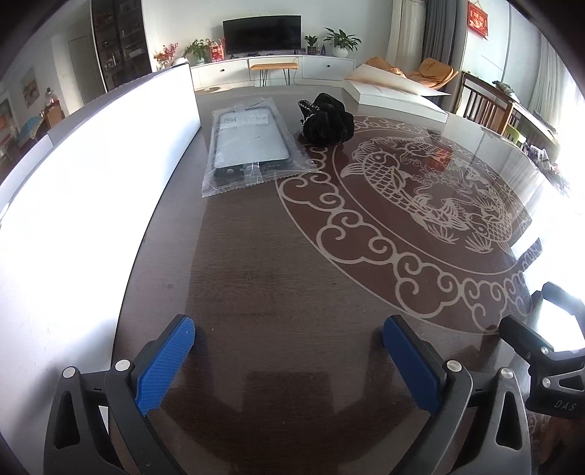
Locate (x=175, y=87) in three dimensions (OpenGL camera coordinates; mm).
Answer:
(-112, 167, -161)

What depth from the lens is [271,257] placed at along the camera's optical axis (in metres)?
0.133

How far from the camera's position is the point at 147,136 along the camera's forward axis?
0.460ft

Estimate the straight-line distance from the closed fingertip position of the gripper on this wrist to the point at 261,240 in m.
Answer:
0.047

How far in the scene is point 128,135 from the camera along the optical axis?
0.116 m

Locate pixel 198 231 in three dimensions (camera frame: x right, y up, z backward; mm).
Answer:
(-60, 15, -146)

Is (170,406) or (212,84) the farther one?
(212,84)

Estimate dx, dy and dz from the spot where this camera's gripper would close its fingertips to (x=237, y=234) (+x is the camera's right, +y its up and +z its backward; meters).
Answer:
(-0.032, 0.047, -0.014)

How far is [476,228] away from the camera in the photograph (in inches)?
5.67

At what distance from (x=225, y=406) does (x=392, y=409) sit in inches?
3.16

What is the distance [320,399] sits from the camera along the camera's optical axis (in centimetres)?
8.8

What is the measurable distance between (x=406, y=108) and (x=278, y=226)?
0.373m

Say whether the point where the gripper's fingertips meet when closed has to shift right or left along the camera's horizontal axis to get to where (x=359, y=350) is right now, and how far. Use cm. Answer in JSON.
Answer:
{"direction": "right", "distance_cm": 3.6}

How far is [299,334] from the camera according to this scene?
0.107m

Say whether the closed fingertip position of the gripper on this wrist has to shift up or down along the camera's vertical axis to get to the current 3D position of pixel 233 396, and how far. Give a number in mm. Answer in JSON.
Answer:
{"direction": "down", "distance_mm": 33}

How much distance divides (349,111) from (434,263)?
0.261 metres

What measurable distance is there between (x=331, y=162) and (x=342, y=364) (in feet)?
0.540

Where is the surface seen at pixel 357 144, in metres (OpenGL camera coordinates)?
(0.075, 0.115, -0.211)

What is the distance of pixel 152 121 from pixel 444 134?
0.394 meters

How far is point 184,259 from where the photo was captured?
13.3cm

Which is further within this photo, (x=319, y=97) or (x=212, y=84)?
(x=212, y=84)

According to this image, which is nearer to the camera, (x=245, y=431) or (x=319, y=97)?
(x=245, y=431)

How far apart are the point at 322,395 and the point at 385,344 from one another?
3.9 cm

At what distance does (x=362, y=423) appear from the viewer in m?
0.079

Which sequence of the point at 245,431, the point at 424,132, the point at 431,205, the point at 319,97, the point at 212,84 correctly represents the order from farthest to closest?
the point at 212,84 → the point at 424,132 → the point at 319,97 → the point at 431,205 → the point at 245,431

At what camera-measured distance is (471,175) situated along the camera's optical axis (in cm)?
19.3

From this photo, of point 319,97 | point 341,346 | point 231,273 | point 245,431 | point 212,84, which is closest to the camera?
point 245,431
